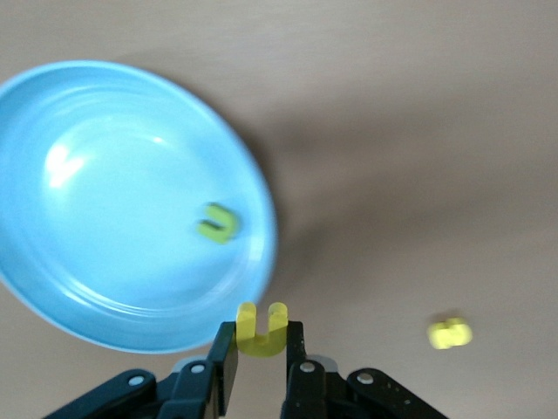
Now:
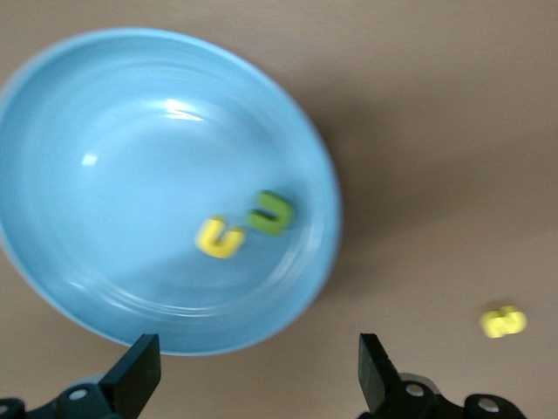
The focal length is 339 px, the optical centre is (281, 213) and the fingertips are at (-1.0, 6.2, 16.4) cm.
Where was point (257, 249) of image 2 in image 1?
[209, 256]
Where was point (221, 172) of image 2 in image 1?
[174, 186]
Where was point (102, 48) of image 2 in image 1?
[58, 77]
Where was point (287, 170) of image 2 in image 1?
[230, 185]
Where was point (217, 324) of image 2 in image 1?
[177, 324]
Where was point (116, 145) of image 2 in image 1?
[83, 160]
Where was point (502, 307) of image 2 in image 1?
[449, 319]
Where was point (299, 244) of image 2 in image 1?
[244, 252]
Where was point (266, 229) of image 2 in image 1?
[214, 237]
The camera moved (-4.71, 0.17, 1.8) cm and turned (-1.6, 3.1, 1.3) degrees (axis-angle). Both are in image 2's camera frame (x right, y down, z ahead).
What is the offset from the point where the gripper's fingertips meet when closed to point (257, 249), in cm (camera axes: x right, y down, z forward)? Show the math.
Same point in image 1: (209, 256)
Lens distortion: small
Corrected for the turn = (209, 256) rotated by (1.6, -3.1, -1.3) degrees = (191, 249)
Parallax in x = 191 - 257 = -66 px
Pixels from centre = 191 - 281 = -90 px
Depth = (focal length * move right - pixels from centre * move ahead) / parallax = (339 * (-4.71) - (-90) * 1.8) / (-66) = (-1596.69 - (-162)) / (-66) = -1434.69 / (-66) = 21.7 cm
Right of the camera = (x - centre x) * depth / focal length = (257 - 281) * 21.7 / 339 = -1.5 cm
Down from the camera = (y - centre y) * depth / focal length = (249 - 213) * 21.7 / 339 = 2.3 cm
Offset = (right, down, depth) - fingertips = (-1.5, 2.3, 21.7) - (-1.0, 6.2, 16.4) = (-0.5, -3.9, 5.3) cm
Between the fingers? no
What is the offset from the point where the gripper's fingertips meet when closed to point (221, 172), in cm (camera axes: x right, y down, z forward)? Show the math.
Same point in image 1: (174, 186)
Lens distortion: small
Corrected for the turn = (174, 186) rotated by (1.6, -3.1, -1.3) degrees = (152, 179)
Parallax in x = 152 - 221 = -69 px
Pixels from centre = 152 - 281 = -129 px
Depth = (focal length * move right - pixels from centre * move ahead) / parallax = (339 * (-4.71) - (-129) * 1.8) / (-69) = (-1596.69 - (-232.2)) / (-69) = -1364.49 / (-69) = 19.8 cm
Right of the camera = (x - centre x) * depth / focal length = (221 - 281) * 19.8 / 339 = -3.5 cm
Down from the camera = (y - centre y) * depth / focal length = (172 - 213) * 19.8 / 339 = -2.4 cm
Offset = (right, down, depth) - fingertips = (-3.5, -2.4, 19.8) - (-1.0, 6.2, 16.4) = (-2.5, -8.6, 3.4) cm
Between the fingers? no
